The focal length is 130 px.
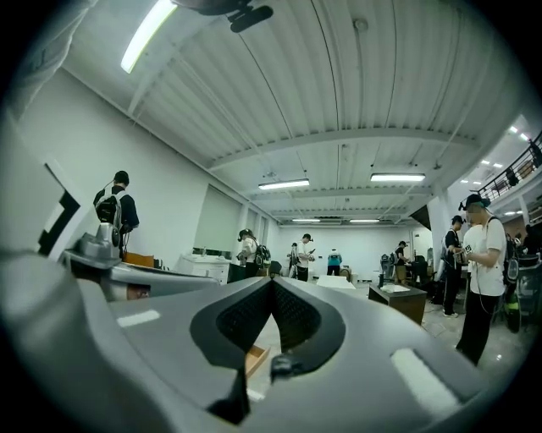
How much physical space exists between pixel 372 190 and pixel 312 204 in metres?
1.96

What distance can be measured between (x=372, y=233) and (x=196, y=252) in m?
6.16

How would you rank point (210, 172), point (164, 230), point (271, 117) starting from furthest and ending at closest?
point (210, 172), point (164, 230), point (271, 117)

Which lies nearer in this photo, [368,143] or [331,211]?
[368,143]

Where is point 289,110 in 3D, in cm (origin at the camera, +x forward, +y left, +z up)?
(141.0, -21.5, 137.0)

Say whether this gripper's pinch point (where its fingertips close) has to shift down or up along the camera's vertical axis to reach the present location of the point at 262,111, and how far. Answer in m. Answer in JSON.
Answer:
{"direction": "up", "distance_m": 1.448}

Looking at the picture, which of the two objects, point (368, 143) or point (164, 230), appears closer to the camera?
point (368, 143)

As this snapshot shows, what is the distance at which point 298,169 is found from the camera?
2641mm

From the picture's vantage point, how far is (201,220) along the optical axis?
2.81 metres

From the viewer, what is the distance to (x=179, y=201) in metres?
2.21

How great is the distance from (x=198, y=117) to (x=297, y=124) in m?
1.52

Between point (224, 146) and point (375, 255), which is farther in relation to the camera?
point (375, 255)

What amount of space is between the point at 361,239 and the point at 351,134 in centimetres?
462.8

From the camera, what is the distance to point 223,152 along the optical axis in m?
2.34

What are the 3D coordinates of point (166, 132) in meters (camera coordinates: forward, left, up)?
(1.685, 1.926, 1.489)

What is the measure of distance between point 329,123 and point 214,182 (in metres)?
2.82

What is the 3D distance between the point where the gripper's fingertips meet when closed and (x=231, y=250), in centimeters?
401.9

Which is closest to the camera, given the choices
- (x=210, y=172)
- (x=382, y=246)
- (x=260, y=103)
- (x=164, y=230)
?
(x=260, y=103)

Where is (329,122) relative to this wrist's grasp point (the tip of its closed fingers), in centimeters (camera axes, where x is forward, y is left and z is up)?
(137.3, -78.9, 134.1)

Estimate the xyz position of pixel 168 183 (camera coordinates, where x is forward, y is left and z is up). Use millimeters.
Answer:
(1995, 1974, 576)

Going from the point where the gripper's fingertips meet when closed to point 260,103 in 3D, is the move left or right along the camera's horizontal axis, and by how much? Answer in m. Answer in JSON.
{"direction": "left", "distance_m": 0.153}

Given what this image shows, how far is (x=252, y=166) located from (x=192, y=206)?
157.4 centimetres

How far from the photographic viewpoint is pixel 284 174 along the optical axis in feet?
9.42

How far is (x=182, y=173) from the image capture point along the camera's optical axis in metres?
2.26

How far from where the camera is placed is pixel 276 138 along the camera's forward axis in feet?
6.26

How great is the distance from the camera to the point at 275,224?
5.64 metres

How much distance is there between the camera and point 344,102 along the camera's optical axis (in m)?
1.16
